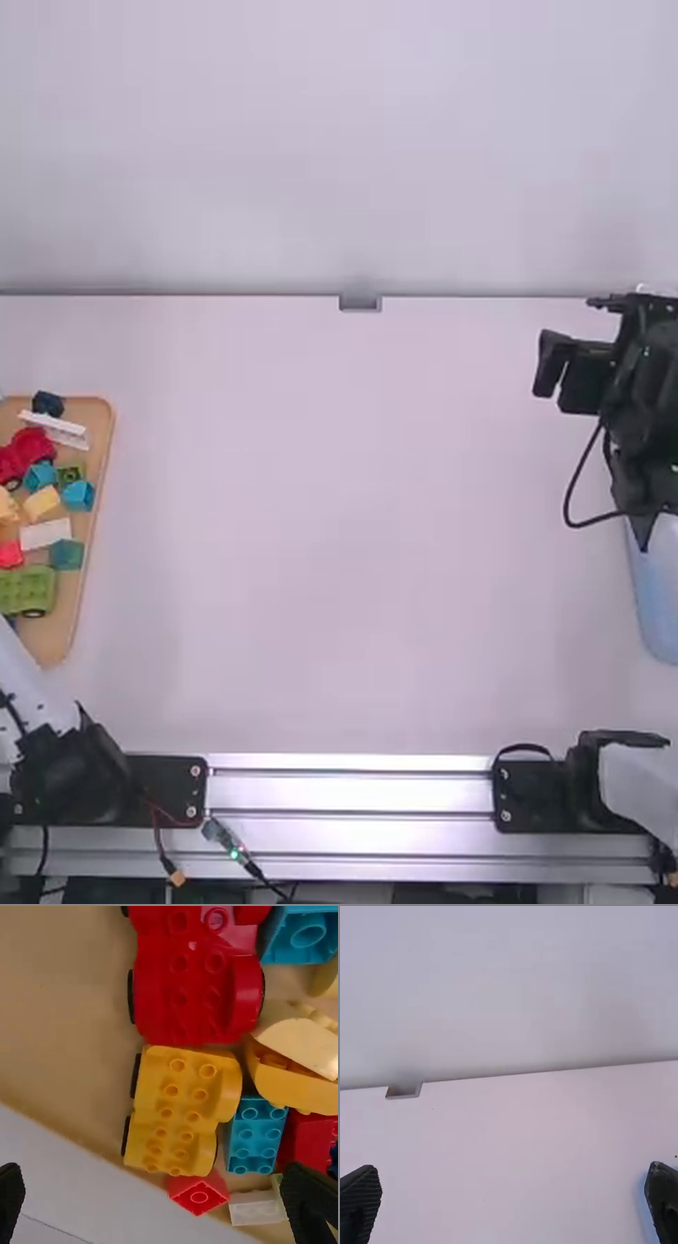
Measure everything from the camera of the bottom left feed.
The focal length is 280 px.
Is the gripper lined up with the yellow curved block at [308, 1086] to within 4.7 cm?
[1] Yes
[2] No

2

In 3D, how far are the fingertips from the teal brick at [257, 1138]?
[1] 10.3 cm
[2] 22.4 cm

1

